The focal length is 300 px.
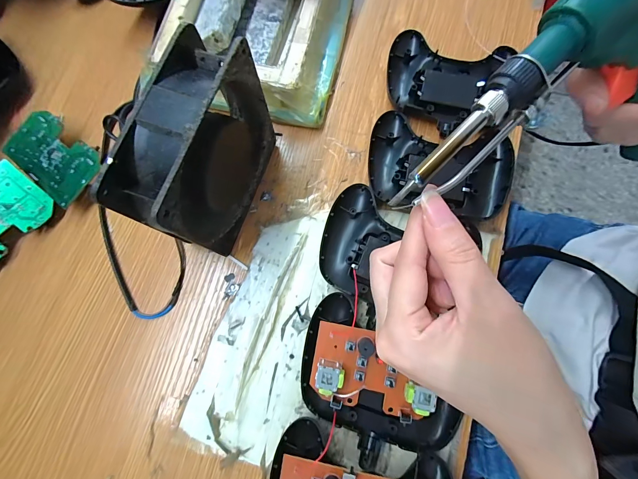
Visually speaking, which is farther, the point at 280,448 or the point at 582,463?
the point at 280,448

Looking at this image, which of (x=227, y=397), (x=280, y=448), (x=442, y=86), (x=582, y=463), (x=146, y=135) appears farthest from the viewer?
(x=442, y=86)

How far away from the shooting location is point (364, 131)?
0.962 feet

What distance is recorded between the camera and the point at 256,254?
26.6 cm

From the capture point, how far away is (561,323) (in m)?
0.253

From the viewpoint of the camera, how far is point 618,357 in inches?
9.15

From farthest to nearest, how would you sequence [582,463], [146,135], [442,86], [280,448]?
[442,86]
[280,448]
[146,135]
[582,463]

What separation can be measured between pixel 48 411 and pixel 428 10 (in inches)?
20.28

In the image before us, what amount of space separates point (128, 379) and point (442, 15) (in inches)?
18.09

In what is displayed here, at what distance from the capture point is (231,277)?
0.867ft

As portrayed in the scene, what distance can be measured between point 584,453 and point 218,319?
0.766 ft

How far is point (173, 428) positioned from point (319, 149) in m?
0.264

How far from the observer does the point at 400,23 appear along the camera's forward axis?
0.321 metres

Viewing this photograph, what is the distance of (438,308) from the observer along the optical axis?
16.0cm

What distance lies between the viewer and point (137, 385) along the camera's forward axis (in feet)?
0.807

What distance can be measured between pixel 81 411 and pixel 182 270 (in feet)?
0.437

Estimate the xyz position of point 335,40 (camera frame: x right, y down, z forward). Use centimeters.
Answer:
(1.7, -19.7, 30.3)

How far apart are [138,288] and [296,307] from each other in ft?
0.455

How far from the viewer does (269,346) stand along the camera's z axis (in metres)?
0.248

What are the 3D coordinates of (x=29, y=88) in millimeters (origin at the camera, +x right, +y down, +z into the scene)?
(-292, -152, 307)

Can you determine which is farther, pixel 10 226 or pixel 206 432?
pixel 10 226

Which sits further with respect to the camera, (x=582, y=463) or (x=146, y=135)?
(x=146, y=135)

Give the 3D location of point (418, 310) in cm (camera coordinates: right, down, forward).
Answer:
(4.4, 3.1, 13.5)
